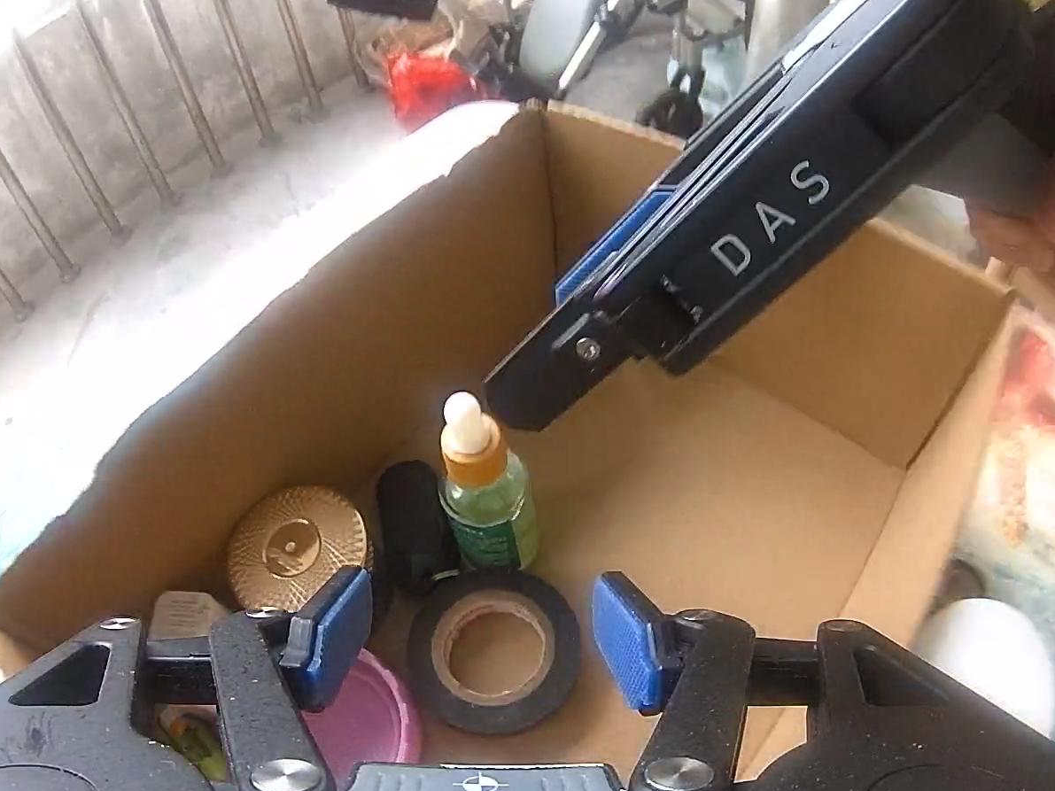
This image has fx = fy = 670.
From the viewpoint of this photo, the cardboard box is 30 centimeters away.
The width of the black tape roll at pixel [469, 597] is 7 centimeters.
